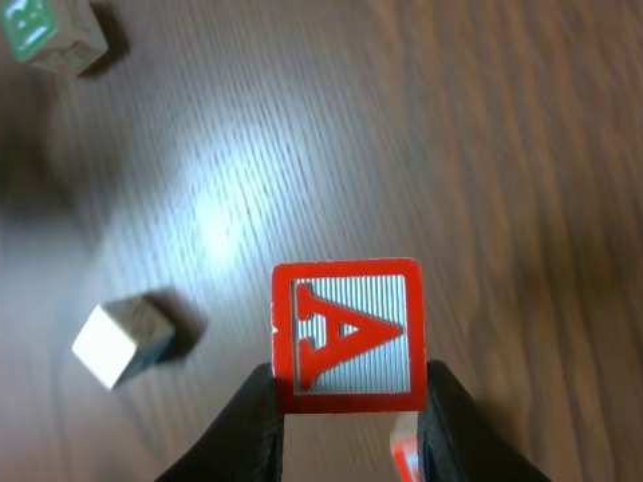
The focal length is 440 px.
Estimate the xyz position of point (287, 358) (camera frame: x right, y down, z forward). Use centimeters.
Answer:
(-0.7, 2.3, 8.8)

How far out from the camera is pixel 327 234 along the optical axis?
0.664 feet

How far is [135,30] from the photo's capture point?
0.228m

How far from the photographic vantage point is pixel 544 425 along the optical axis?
0.177 meters

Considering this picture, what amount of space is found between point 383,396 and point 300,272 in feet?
0.097

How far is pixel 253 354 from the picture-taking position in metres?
0.222

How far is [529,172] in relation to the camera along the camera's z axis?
171mm

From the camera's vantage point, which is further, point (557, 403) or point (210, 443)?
point (557, 403)

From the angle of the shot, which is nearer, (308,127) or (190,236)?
(308,127)

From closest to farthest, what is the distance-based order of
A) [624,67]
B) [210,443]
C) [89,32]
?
[210,443] < [624,67] < [89,32]

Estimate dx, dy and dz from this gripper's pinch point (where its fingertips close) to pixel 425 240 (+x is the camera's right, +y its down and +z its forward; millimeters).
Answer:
(41, -35, 93)

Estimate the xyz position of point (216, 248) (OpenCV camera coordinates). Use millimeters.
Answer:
(-53, 4, 223)

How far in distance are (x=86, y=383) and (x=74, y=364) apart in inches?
0.53

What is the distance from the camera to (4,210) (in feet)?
0.892

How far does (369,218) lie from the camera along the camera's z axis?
195 mm

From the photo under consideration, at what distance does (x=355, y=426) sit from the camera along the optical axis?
8.13 inches

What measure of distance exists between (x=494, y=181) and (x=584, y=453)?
4.66 inches

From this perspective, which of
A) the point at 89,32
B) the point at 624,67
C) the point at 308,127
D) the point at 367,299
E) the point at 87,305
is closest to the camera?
the point at 367,299

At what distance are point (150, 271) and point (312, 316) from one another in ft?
0.576

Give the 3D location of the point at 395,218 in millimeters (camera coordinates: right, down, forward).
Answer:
(33, -10, 191)

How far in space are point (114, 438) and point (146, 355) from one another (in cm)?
7.5

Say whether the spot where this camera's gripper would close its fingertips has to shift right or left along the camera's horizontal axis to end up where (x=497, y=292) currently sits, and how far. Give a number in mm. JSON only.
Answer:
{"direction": "right", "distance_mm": 70}

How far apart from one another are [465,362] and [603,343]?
0.055 metres

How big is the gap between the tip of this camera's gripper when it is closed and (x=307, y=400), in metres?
0.011

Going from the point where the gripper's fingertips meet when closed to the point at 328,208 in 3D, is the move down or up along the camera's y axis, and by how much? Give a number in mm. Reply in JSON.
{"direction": "up", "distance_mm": 50}

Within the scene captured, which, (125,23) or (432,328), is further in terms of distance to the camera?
(125,23)

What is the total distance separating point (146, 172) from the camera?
234mm
